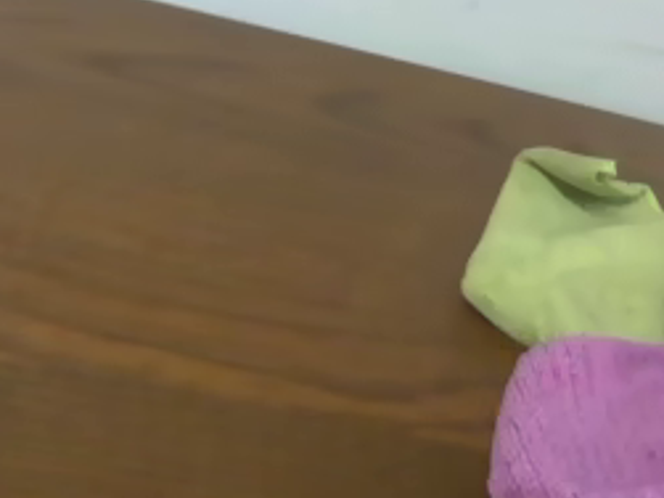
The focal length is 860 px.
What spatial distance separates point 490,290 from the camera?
0.381 meters

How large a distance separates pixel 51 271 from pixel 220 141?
0.138 metres

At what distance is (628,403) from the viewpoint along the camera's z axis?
1.076ft

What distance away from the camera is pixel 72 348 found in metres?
0.329

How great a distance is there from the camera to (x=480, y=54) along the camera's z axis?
60.9cm

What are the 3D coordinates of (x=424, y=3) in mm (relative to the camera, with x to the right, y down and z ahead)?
(65, -168, 596)

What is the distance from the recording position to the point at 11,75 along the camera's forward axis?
1.573ft

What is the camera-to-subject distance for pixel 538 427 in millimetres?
310

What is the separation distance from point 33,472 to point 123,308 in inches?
3.36

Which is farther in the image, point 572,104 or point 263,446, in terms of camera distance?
point 572,104

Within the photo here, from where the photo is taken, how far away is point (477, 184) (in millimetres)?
492

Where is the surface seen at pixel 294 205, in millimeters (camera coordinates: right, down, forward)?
(-17, -21, 436)

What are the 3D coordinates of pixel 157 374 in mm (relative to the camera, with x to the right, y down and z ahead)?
(-65, 47, 327)

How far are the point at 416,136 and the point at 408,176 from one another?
0.049 metres

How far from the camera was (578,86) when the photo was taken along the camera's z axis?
614 millimetres

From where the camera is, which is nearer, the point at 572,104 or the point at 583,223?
the point at 583,223

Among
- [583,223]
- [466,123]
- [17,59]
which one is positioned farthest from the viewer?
[466,123]

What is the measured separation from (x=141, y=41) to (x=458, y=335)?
0.953 ft

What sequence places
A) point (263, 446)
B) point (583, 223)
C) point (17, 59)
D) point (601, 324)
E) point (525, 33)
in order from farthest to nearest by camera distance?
point (525, 33), point (17, 59), point (583, 223), point (601, 324), point (263, 446)

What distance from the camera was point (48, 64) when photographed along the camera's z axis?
49.8cm

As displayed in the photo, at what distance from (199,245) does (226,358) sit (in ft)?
0.239

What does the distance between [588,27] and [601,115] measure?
62 mm

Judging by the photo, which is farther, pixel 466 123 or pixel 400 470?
pixel 466 123
